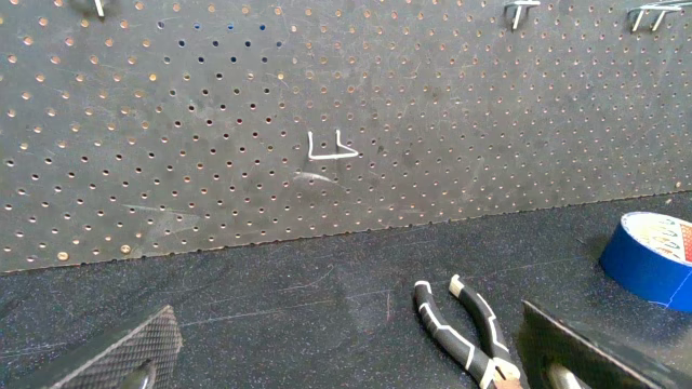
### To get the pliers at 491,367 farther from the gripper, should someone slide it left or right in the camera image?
Right.

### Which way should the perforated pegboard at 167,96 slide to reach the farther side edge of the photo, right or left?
Right.

